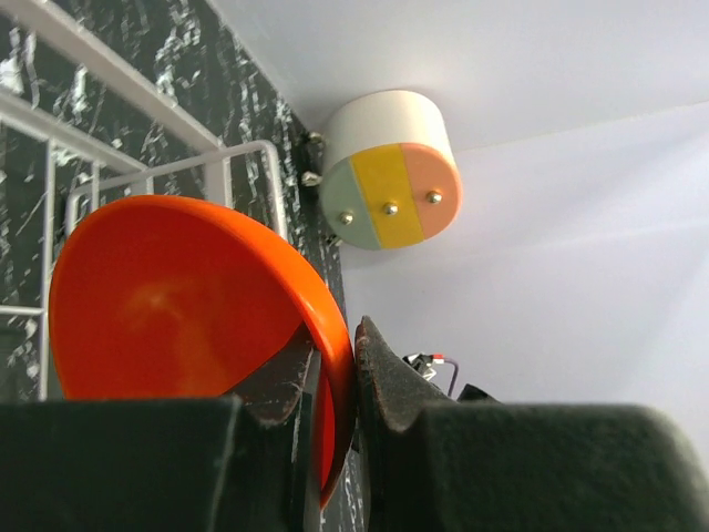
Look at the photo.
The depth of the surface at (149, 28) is 38.2 centimetres.
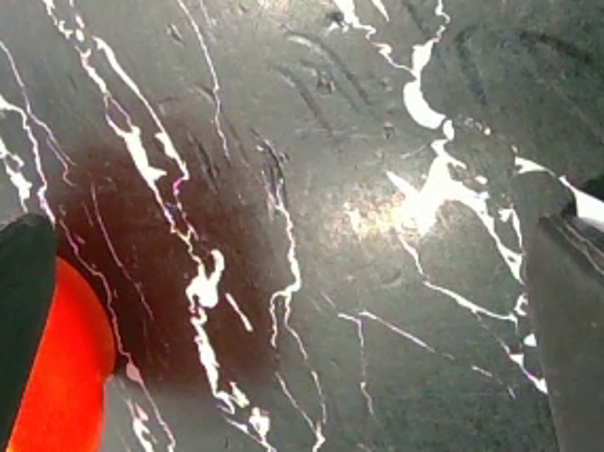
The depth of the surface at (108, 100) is 22.0 centimetres.
